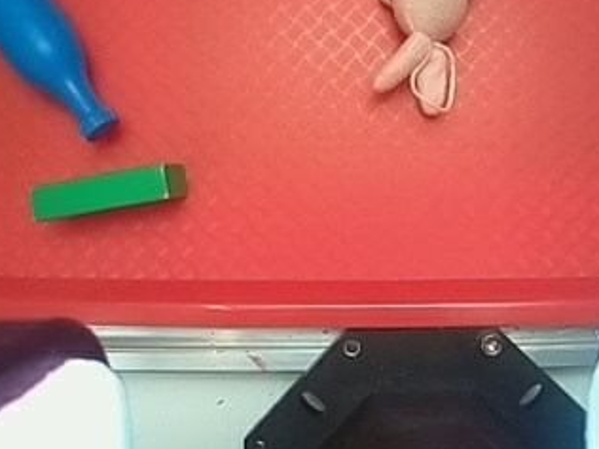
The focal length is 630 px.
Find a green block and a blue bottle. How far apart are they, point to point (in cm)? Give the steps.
Green block: pixel (108, 194), depth ≈ 28.2 cm
Blue bottle: pixel (27, 29), depth ≈ 28.9 cm
Gap across the image ≈ 8.7 cm
Depth gap = 28.9 - 28.2 = 0.7 cm
Distance = sqrt(gap across the image^2 + depth gap^2) = sqrt(8.7^2 + 0.7^2) = 8.7 cm
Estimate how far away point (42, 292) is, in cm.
29.5
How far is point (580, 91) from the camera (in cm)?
30.4
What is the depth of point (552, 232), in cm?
29.7
